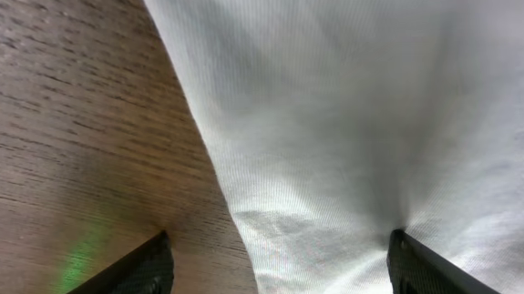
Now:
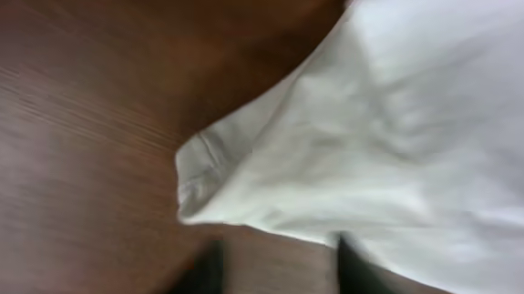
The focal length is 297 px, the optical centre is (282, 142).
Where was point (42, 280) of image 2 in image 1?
out of view
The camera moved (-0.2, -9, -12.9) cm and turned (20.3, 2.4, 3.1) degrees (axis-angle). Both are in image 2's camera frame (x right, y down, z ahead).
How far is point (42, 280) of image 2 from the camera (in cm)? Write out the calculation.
In image 1: out of view, so can't triangulate
Estimated depth ≈ 17.3 cm
